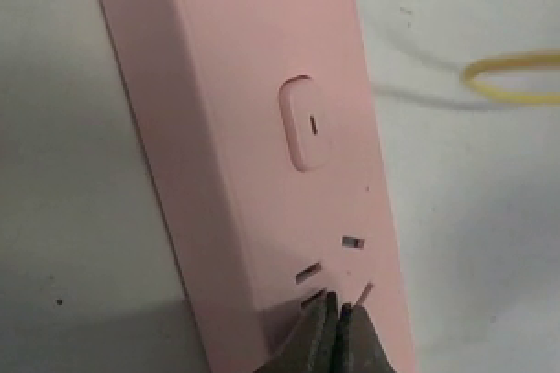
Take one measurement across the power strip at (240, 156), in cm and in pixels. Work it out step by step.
True span ≈ 4.8 cm
Endpoints: (151, 172), (377, 132)
Span in the image = √((377 − 151)² + (172 − 132)²) = 230 px
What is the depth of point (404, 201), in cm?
21.3
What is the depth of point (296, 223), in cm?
14.2
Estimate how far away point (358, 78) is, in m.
0.149
